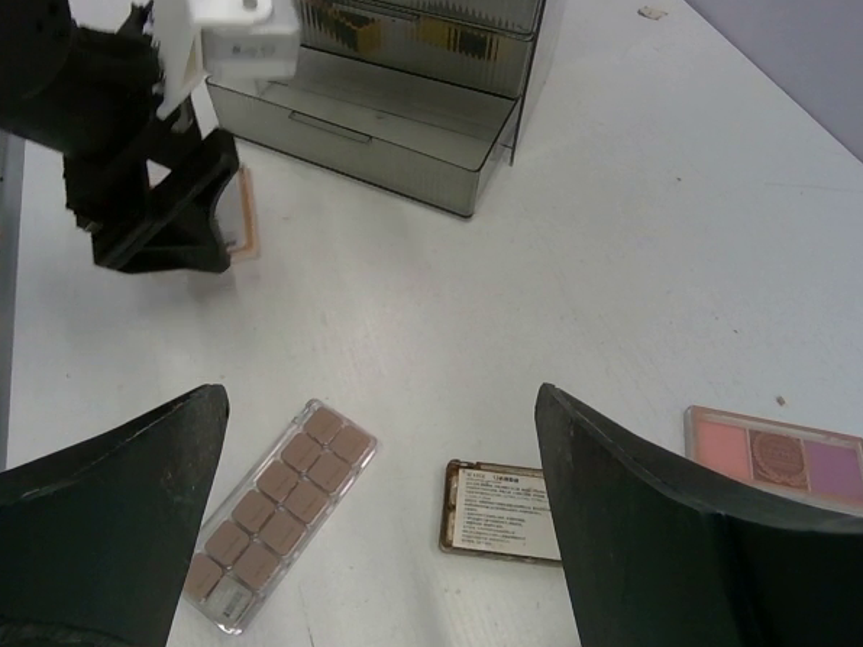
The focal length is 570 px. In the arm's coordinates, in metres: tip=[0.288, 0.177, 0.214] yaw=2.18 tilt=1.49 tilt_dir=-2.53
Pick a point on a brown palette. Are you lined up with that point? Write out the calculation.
Brown palette: at (503, 511)
Where the gripper would land if it went straight down: (379, 570)
Gap right in the picture ~ 0.069 m
Gap up in the picture ~ 0.031 m
Picture right, in the arm's axes = (cos(yaw), sin(yaw)) = (cos(2.18), sin(2.18)) = (-0.572, 0.820)
Picture up, in the arm's axes = (-sin(yaw), cos(yaw)) = (-0.820, -0.572)
Move = gap right * picture right + gap up * picture up = 0.069 * (-0.572, 0.820) + 0.031 * (-0.820, -0.572) = (-0.065, 0.039) m
New position = tip + move = (0.288, 0.177) + (-0.065, 0.039) = (0.223, 0.216) m
Length of the move = sqrt((-0.065)**2 + 0.039**2) = 0.076 m
Lined up (within 0.02 m)? 0.076 >= 0.02, so no
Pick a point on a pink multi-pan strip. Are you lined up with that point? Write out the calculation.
Pink multi-pan strip: at (281, 511)
Where the gripper would land if it went straight down: (379, 570)
Gap right in the picture ~ -0.055 m
Gap up in the picture ~ 0.029 m
Picture right, in the arm's axes = (cos(yaw), sin(yaw)) = (cos(2.18), sin(2.18)) = (-0.572, 0.820)
Picture up, in the arm's axes = (-sin(yaw), cos(yaw)) = (-0.820, -0.572)
Move = gap right * picture right + gap up * picture up = -0.055 * (-0.572, 0.820) + 0.029 * (-0.820, -0.572) = (0.008, -0.062) m
New position = tip + move = (0.288, 0.177) + (0.008, -0.062) = (0.296, 0.115) m
Length of the move = sqrt(0.008**2 + (-0.062)**2) = 0.063 m
Lined up (within 0.02 m)? 0.063 >= 0.02, so no
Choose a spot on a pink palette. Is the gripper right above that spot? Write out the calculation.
Pink palette: at (778, 458)
Where the gripper would land if it went straight down: (379, 570)
Gap right in the picture ~ 0.241 m
Gap up in the picture ~ 0.065 m
Picture right, in the arm's axes = (cos(yaw), sin(yaw)) = (cos(2.18), sin(2.18)) = (-0.572, 0.820)
Picture up, in the arm's axes = (-sin(yaw), cos(yaw)) = (-0.820, -0.572)
Move = gap right * picture right + gap up * picture up = 0.241 * (-0.572, 0.820) + 0.065 * (-0.820, -0.572) = (-0.191, 0.160) m
New position = tip + move = (0.288, 0.177) + (-0.191, 0.160) = (0.097, 0.337) m
Length of the move = sqrt((-0.191)**2 + 0.160**2) = 0.249 m
Lined up (within 0.02 m)? 0.249 >= 0.02, so no
